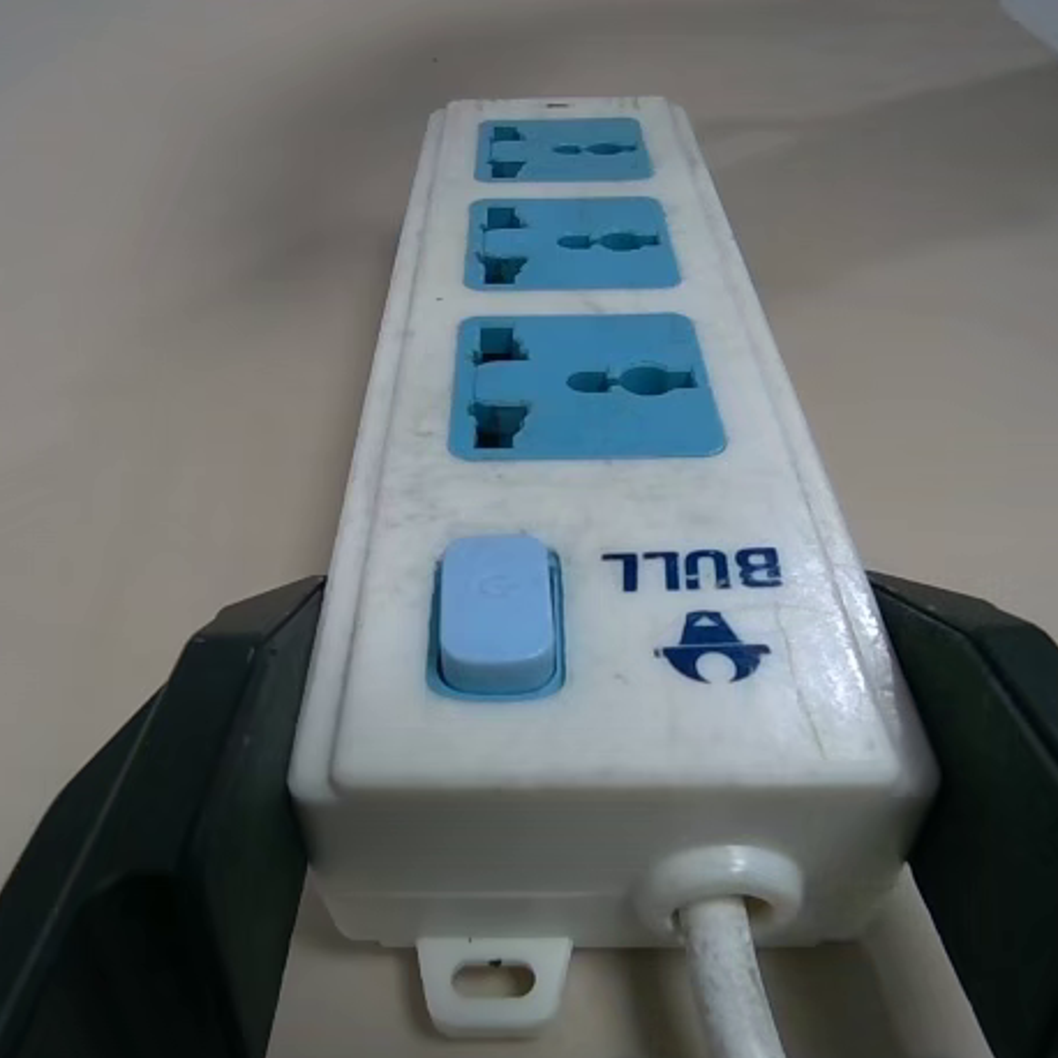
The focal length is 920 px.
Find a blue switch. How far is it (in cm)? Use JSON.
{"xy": [497, 615], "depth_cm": 8.5}
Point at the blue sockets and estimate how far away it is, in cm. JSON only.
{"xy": [576, 384], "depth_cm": 12.0}
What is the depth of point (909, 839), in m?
0.081
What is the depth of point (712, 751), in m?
0.077
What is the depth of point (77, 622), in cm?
13.6
